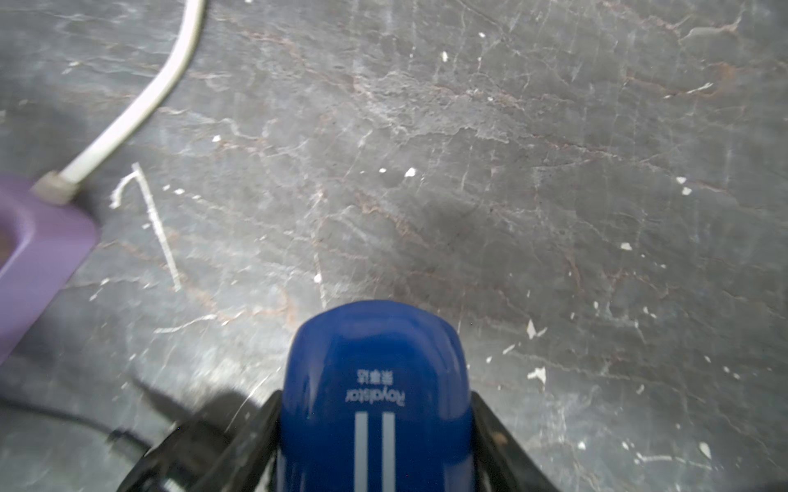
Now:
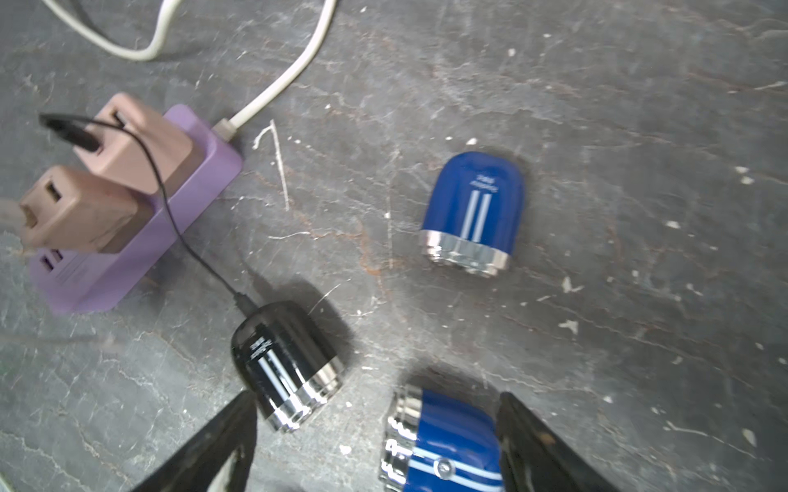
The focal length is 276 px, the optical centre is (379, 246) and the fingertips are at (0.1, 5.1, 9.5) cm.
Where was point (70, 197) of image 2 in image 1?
out of view
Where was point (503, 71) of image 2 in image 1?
[437, 80]
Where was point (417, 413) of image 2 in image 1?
out of view
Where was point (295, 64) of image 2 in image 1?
[155, 85]
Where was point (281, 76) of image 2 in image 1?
[137, 101]
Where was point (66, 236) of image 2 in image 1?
out of view
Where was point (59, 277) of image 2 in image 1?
out of view
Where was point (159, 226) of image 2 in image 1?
out of view
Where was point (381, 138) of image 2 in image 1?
[296, 177]
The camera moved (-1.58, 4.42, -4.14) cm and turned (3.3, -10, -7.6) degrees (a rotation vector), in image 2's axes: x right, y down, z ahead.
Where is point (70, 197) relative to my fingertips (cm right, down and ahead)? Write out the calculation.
Same point in image 1: out of view, so can't triangulate
Estimated depth ≈ 14.3 cm
Right of the camera = (x - centre x) · depth / focal length = (70 - 379) · 14.3 / 276 = -16.0 cm
Down from the camera = (y - centre y) · depth / focal length = (197 - 246) · 14.3 / 276 = -2.5 cm
From the fingertips = (right, down, depth) - fingertips = (-16.0, -2.5, 14.3) - (0.1, 5.1, 9.5) = (-16.1, -7.6, 4.8) cm
Between the fingers? no
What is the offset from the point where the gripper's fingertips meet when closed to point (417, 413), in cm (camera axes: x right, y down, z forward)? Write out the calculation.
Same point in image 1: out of view, so can't triangulate
Estimated depth ≈ 15.7 cm
Right of the camera ≈ 2.1 cm
Down from the camera ≈ 8.9 cm
From the fingertips = (right, down, depth) - fingertips = (2.1, 8.9, 15.7) - (0.1, 5.1, 9.5) = (2.0, 3.8, 6.2) cm
Between the fingers? no
